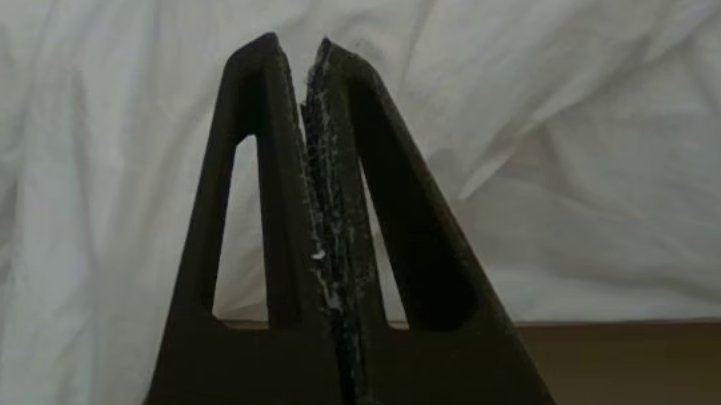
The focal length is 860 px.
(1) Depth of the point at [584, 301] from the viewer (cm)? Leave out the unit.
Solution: 60.6
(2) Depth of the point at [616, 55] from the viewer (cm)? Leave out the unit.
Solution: 44.9
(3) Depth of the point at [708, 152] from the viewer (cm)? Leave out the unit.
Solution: 52.9
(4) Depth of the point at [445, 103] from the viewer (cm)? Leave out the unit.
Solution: 41.7
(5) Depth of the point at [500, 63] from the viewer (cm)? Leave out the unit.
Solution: 41.7
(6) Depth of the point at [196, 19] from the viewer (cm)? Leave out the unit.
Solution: 40.4
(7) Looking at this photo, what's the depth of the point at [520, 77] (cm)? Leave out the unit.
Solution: 42.4
